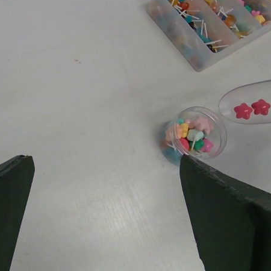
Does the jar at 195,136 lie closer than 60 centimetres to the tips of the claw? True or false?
true
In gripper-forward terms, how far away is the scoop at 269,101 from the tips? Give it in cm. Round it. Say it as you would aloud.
fifteen centimetres
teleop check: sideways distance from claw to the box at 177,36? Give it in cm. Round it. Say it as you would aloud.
thirteen centimetres right
